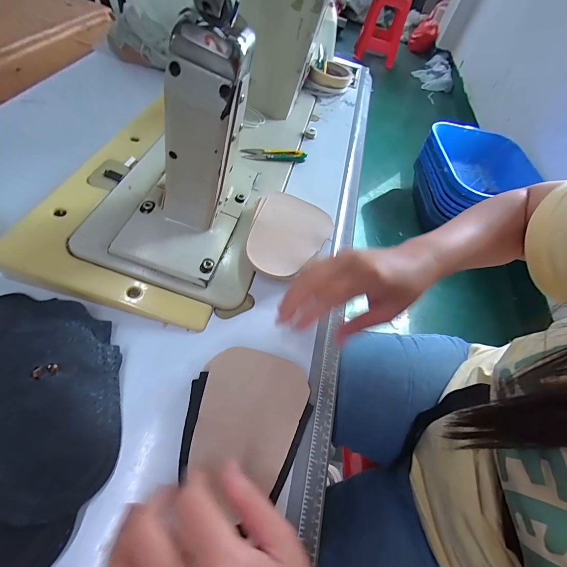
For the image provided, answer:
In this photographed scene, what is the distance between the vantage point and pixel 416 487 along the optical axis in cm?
34.1

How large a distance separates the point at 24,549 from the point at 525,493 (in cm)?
32.9

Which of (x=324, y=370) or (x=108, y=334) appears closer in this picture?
(x=108, y=334)

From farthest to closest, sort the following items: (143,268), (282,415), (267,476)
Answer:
(143,268), (282,415), (267,476)

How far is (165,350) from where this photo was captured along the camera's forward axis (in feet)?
0.851

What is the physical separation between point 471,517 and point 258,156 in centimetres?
48.8

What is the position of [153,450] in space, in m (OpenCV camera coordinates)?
(-0.099, 0.127, 0.220)

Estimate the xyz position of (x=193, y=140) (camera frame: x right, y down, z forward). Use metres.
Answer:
(-0.077, -0.122, 0.246)

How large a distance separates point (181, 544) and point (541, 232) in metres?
0.376

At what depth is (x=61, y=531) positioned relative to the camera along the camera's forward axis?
0.594ft

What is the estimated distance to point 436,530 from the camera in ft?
1.025

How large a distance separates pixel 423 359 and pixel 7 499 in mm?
419

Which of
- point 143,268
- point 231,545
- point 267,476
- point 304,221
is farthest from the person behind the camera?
point 304,221

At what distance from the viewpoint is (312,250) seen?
1.065 ft

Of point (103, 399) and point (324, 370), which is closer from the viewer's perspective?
point (103, 399)

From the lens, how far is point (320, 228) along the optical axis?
0.343m

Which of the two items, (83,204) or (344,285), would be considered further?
(83,204)

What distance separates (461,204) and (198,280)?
1.347 m

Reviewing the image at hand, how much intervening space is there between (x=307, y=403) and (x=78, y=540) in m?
0.176

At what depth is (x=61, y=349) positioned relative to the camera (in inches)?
8.49

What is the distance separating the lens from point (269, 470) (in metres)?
0.215

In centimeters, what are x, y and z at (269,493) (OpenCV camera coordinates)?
(-1.0, 15.0, 20.6)

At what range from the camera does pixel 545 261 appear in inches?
10.81
